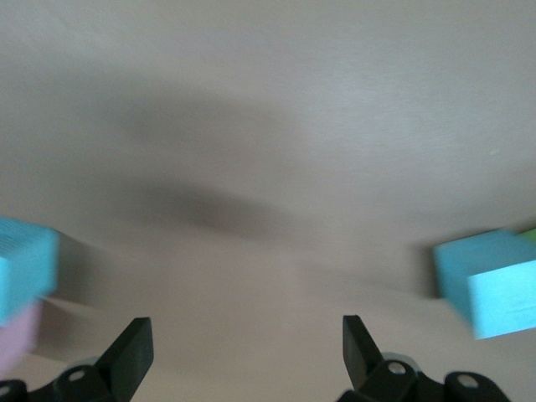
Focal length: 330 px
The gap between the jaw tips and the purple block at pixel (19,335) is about 28 centimetres.
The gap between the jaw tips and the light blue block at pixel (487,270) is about 20 centimetres.
